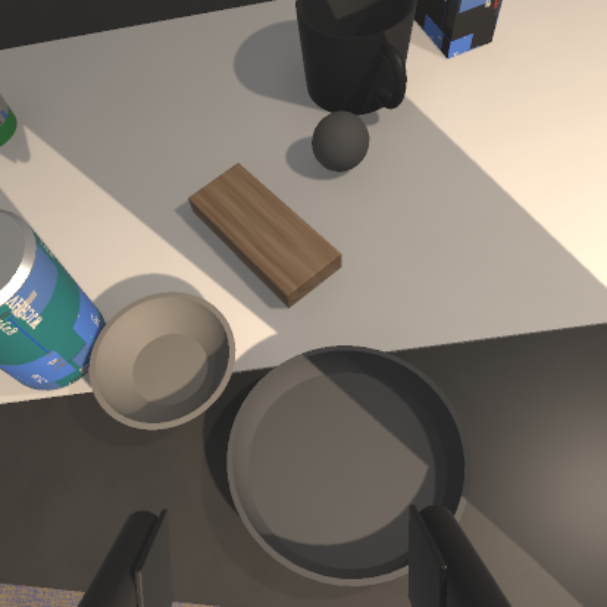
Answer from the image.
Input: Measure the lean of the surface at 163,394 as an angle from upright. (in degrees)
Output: 90°
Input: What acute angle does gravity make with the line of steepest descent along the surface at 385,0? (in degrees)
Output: 3°
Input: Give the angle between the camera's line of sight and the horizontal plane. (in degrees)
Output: 61°
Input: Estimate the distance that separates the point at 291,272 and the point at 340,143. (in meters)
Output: 0.105 meters
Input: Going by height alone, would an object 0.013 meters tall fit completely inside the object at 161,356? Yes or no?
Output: Yes
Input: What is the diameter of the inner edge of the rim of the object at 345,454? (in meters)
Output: 0.131 meters
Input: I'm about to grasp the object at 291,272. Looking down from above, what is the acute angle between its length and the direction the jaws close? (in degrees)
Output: 52°
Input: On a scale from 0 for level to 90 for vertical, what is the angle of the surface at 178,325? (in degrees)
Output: 39°
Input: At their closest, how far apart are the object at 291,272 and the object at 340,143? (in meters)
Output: 0.044 meters
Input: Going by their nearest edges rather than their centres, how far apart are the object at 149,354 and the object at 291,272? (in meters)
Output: 0.043 meters
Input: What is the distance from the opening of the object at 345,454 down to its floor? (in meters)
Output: 0.021 meters
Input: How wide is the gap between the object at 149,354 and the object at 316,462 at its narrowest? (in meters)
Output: 0.014 meters
